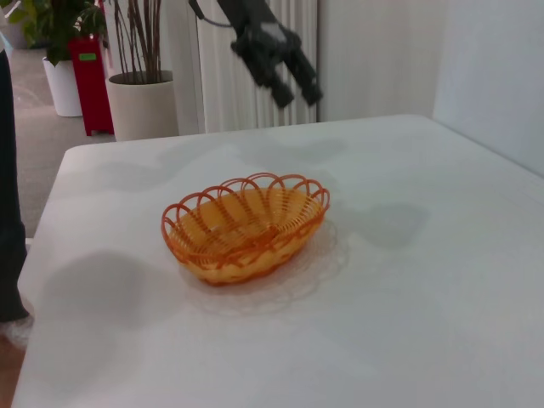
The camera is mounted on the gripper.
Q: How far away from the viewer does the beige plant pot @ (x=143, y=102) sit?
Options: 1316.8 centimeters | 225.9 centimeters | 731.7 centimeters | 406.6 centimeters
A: 225.9 centimeters
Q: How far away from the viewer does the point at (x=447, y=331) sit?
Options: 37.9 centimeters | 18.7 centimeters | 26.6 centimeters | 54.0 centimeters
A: 37.9 centimeters
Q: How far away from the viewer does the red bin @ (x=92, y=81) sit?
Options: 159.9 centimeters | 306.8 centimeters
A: 306.8 centimeters
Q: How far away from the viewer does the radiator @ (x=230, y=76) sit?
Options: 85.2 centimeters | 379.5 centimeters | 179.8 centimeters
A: 179.8 centimeters
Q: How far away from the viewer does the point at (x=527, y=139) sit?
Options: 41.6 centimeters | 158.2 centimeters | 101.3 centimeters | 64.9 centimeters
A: 64.9 centimeters
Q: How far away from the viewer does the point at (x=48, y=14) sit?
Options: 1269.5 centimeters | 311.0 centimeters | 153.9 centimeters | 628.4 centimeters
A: 311.0 centimeters
